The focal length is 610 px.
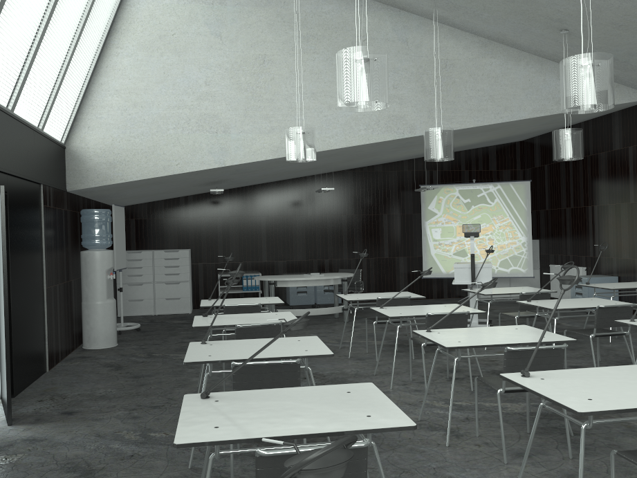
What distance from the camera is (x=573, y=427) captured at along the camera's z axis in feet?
14.0

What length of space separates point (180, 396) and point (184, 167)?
10.9ft

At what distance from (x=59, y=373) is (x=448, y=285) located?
8.23m

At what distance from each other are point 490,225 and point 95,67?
737 centimetres

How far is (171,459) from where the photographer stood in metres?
3.86

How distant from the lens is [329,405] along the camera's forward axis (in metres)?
2.62

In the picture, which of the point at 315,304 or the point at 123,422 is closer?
the point at 123,422

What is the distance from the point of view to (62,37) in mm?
6258

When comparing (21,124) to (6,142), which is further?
(21,124)

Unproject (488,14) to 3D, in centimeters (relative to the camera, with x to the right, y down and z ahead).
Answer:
(217, -286, 783)

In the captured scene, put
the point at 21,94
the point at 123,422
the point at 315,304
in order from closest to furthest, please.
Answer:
1. the point at 123,422
2. the point at 21,94
3. the point at 315,304

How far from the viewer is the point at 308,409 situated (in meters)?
2.57

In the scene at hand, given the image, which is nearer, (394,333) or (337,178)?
(394,333)

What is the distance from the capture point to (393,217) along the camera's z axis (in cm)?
1240

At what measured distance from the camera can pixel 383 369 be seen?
6.21m

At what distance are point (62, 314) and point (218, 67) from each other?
360cm

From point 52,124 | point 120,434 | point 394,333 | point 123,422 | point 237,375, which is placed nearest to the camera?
point 237,375

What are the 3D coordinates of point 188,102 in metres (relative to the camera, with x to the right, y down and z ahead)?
(-1.65, -1.74, 7.79)

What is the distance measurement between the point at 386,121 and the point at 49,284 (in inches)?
183

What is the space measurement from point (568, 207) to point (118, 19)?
8240mm

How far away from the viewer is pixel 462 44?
846 cm

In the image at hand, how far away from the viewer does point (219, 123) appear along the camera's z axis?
7.86 meters

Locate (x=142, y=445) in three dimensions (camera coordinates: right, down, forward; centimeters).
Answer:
(-119, 139, 413)
